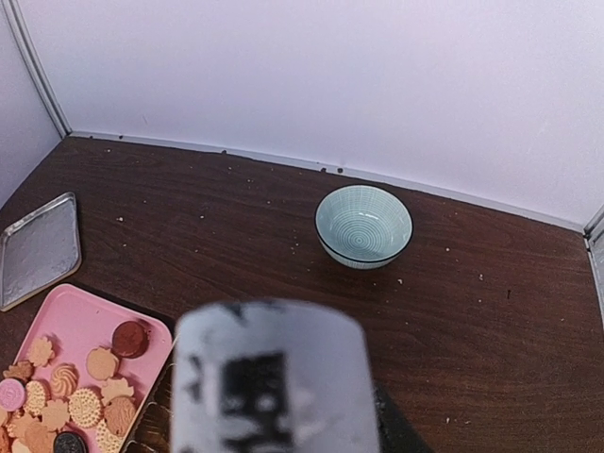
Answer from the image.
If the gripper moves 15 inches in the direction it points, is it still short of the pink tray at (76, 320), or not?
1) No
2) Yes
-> 1) No
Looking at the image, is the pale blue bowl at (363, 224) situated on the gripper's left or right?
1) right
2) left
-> 1) right
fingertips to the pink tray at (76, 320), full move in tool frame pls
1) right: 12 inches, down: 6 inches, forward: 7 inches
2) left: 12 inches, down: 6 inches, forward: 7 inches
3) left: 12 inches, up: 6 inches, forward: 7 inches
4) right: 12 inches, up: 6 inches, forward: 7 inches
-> 2) left: 12 inches, down: 6 inches, forward: 7 inches
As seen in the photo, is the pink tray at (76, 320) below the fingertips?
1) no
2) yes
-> 1) no
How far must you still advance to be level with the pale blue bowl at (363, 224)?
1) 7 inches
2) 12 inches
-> 2) 12 inches
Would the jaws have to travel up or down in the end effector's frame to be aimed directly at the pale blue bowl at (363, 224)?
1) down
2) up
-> 1) down
